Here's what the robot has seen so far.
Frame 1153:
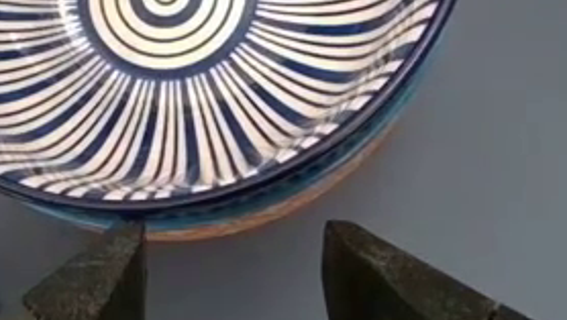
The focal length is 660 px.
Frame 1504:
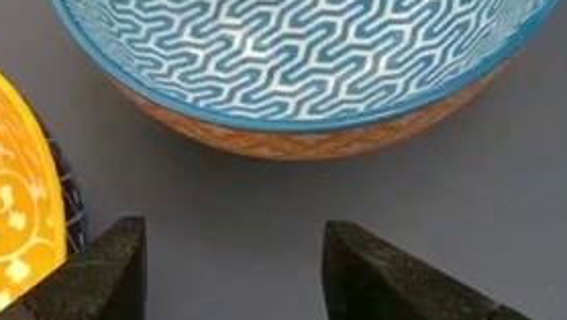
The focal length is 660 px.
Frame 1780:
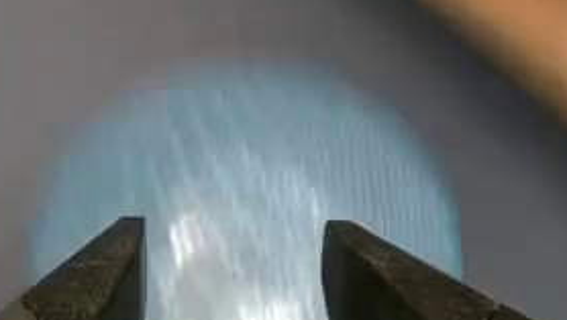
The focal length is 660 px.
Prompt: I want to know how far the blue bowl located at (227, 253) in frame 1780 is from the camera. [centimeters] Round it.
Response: Roughly 22 centimetres.

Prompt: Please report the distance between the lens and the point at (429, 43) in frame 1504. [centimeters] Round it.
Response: Roughly 18 centimetres.

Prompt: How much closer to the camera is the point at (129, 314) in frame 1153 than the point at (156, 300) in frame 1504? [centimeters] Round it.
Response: 9 centimetres.

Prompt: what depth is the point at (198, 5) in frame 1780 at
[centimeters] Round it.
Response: Roughly 31 centimetres.

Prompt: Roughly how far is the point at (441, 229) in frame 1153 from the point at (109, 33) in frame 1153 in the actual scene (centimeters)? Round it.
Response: Roughly 10 centimetres.

